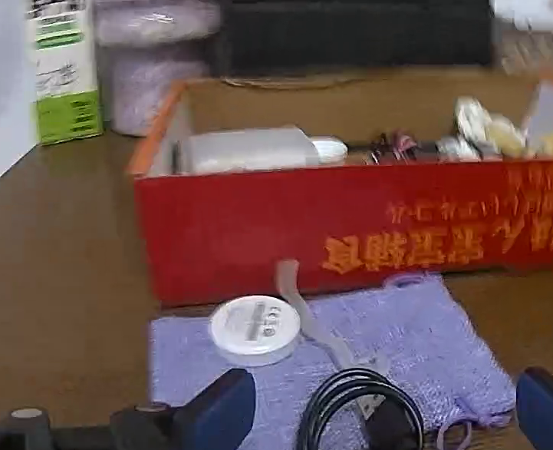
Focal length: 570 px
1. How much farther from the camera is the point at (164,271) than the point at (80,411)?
5.1 cm
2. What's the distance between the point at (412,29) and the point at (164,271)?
36.1 cm
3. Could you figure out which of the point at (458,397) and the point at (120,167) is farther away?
The point at (120,167)
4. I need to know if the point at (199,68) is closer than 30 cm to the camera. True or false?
False
